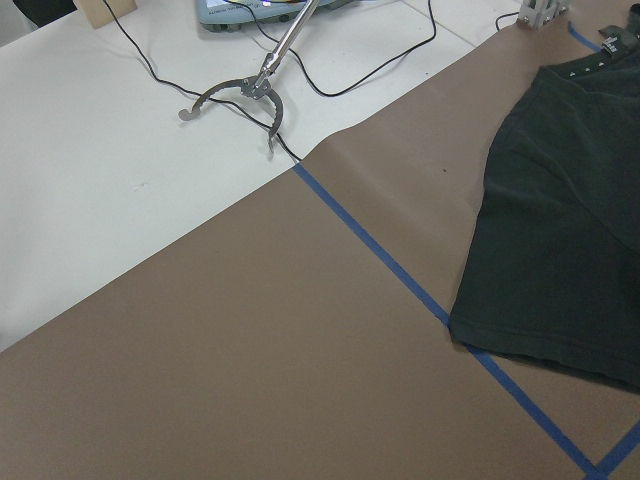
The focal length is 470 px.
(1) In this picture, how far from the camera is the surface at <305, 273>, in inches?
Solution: The camera is 18.2 in from the surface at <305, 273>.
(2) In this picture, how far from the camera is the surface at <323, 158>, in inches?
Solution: The camera is 20.8 in from the surface at <323, 158>.
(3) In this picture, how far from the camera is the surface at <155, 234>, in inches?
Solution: The camera is 24.5 in from the surface at <155, 234>.
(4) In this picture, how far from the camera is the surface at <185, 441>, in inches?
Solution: The camera is 15.5 in from the surface at <185, 441>.
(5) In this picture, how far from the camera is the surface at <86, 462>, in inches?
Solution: The camera is 15.4 in from the surface at <86, 462>.
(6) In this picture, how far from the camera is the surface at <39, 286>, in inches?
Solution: The camera is 23.6 in from the surface at <39, 286>.
